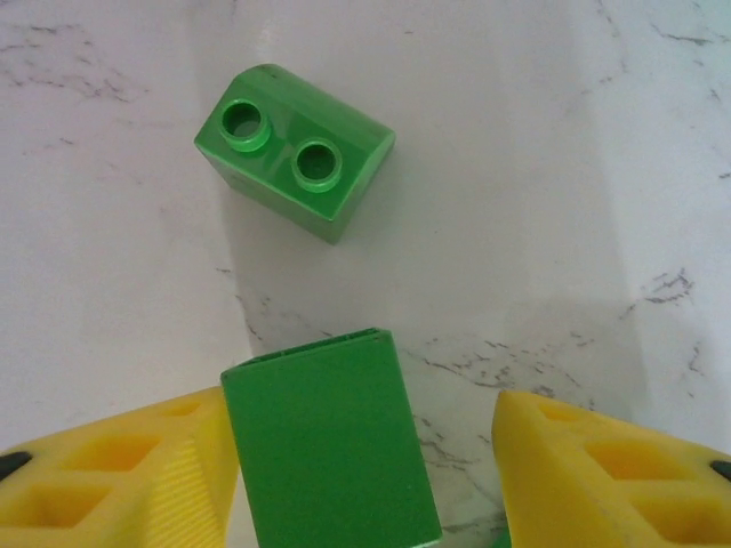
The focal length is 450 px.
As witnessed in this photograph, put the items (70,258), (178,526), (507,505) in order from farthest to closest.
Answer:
(70,258)
(507,505)
(178,526)

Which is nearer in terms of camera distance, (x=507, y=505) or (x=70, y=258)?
(x=507, y=505)

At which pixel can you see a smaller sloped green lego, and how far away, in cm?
[295, 152], 8.2 cm

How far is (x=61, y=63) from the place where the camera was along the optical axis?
0.12 meters

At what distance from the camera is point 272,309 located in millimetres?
112

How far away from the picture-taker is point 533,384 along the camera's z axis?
0.371 feet

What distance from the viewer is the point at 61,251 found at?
0.11 metres

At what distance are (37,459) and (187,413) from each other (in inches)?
0.88

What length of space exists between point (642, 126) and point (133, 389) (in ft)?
0.49

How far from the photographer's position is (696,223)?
11.9 cm

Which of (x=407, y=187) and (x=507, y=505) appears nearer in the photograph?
(x=507, y=505)

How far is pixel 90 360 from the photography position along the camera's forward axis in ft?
0.35

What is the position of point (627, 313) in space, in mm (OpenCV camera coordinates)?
(69, 11, 116)

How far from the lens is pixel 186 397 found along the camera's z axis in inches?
3.31

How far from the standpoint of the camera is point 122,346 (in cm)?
10.9

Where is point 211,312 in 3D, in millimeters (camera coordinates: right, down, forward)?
(-38, 10, 111)

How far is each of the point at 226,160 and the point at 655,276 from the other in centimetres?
11.1
